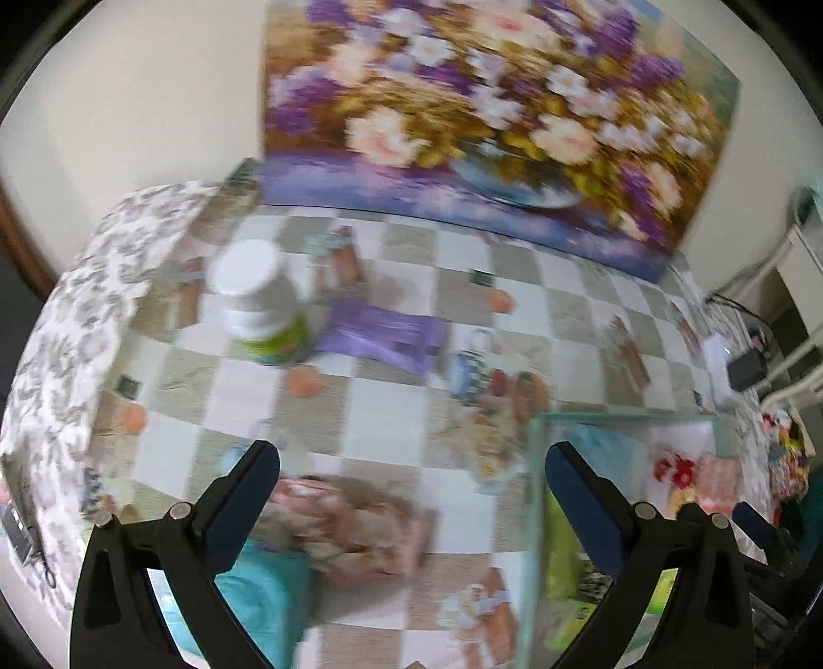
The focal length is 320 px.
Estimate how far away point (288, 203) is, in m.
0.35
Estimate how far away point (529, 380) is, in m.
0.28
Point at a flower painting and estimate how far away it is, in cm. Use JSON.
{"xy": [572, 126], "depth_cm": 25.0}
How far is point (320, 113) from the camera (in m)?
0.27
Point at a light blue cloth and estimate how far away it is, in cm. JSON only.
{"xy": [270, 591], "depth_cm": 10.9}
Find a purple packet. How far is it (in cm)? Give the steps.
Position in the image: (407, 342)
Edge pixels: (328, 322), (439, 349)
Size in the image = √((439 - 328)² + (349 - 322)²) = 114 px
True size ≈ 9.8 cm
Depth = focal length · true size / size in the image = 320 · 9.8 / 114 = 27.5 cm
